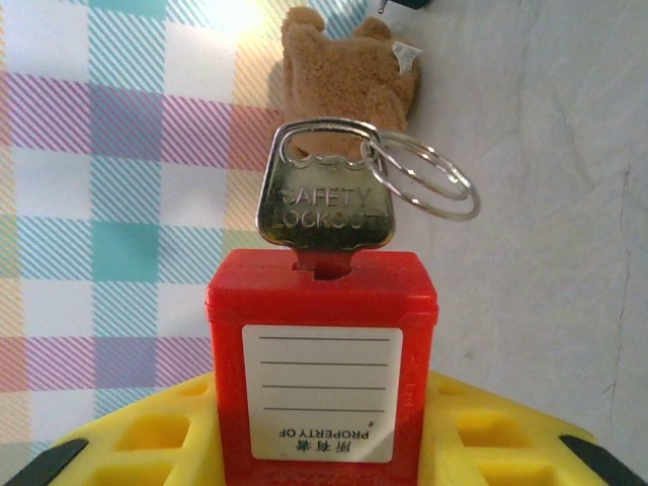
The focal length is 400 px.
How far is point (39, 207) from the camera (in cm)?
51.6
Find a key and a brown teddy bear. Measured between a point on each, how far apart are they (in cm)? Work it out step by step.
Key: at (325, 208), depth ≈ 7.5 cm
Brown teddy bear: at (362, 76), depth ≈ 33.4 cm
Difference in the image plane ≈ 14.0 cm
Depth difference = 33.4 − 7.5 = 25.9 cm
Straight-line distance = √(difference in the image plane² + depth difference²) = √(14.0² + 25.9²) = 29.4 cm
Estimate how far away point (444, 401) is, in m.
0.075
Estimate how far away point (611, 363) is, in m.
0.180
